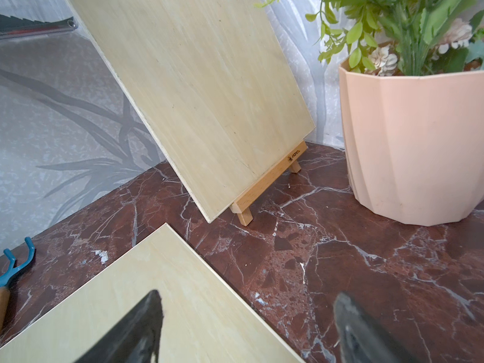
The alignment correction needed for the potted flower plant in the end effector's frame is 17 centimetres to the right and 5 centimetres up.
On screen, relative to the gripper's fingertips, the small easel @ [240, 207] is higher.
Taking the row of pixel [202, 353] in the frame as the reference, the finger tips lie above it.
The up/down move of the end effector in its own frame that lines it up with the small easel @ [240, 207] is 8 centimetres down.
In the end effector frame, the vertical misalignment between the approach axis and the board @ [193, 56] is 11 centimetres up.
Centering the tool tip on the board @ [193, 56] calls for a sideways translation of 8 centimetres to the left.
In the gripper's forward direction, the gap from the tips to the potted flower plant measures 12 centimetres.
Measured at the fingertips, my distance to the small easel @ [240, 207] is 20 centimetres.
